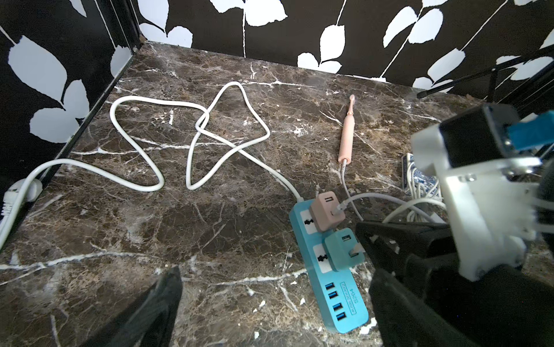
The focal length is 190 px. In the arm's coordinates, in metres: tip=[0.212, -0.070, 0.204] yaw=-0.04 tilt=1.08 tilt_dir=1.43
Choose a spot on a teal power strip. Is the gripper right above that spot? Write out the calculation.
Teal power strip: at (343, 308)
Where the gripper would land: (245, 299)
Gap right in the picture ≈ 0.120 m
Gap up in the picture ≈ -0.011 m
Picture right, in the arm's axes = (cos(yaw), sin(yaw)) = (cos(-0.04), sin(-0.04)) = (0.999, -0.040)
Picture up, in the arm's axes = (-sin(yaw), cos(yaw)) = (0.040, 0.999)
Move = gap right × picture right + gap up × picture up = 0.120 × (0.999, -0.040) + (-0.011) × (0.040, 0.999) = (0.119, -0.016) m
Goal = tip + move = (0.212, -0.070) + (0.119, -0.016) = (0.331, -0.086) m
Distance to move = √(0.119² + (-0.016)²) = 0.120 m
Lined up (within 0.02 m)? 0.120 ≥ 0.02, so no
